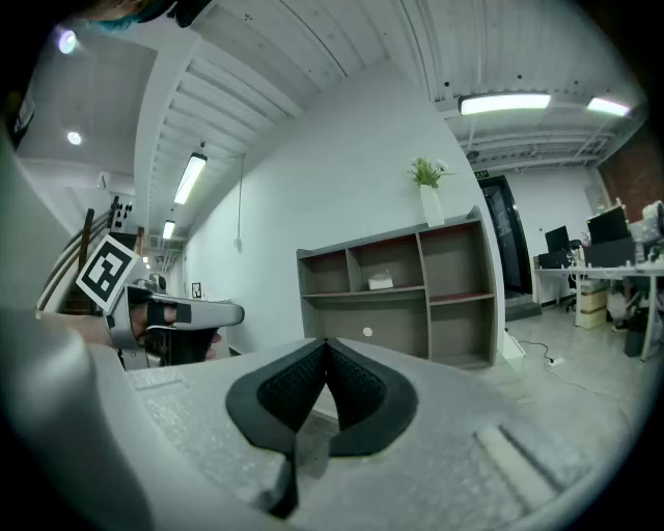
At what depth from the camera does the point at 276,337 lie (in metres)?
1.14

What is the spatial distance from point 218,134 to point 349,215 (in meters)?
1.88

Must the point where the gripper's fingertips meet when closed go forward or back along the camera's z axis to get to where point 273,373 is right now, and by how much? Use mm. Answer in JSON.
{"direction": "back", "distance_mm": 49}

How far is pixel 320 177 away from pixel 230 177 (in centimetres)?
165.1

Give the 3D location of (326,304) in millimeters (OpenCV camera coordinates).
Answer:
(-29, 239, 899)

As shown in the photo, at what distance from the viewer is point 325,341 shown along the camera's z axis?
10.3 centimetres

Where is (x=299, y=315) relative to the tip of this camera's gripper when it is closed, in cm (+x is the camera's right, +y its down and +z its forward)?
(-21.0, 30.1, 91.5)

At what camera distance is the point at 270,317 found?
46.61 inches

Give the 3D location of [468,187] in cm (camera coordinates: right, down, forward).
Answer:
(62.2, -34.8, 53.6)

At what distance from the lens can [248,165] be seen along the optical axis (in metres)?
1.55

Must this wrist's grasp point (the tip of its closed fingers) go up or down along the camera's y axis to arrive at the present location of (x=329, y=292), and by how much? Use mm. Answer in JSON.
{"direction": "down", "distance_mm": 101}

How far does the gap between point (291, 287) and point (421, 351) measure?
86.9 centimetres

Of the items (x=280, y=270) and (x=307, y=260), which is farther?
(x=280, y=270)

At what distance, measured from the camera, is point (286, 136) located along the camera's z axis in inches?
47.70

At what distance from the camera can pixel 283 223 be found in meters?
1.14

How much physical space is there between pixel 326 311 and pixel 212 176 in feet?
8.36

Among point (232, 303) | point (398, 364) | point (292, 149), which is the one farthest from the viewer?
point (232, 303)

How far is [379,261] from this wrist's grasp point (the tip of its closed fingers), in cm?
69.7

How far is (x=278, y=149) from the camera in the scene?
49.39 inches

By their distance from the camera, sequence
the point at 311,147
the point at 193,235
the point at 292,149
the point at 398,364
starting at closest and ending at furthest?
the point at 398,364 → the point at 311,147 → the point at 292,149 → the point at 193,235

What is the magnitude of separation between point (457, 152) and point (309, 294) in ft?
3.55

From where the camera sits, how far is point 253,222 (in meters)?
1.36

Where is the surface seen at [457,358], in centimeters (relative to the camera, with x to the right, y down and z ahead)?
(53.2, 40.1, 49.8)

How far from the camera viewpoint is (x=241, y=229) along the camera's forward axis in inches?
58.63

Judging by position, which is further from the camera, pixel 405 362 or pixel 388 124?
pixel 388 124

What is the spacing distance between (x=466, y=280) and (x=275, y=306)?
1.20 metres

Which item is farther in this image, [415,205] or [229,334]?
[229,334]
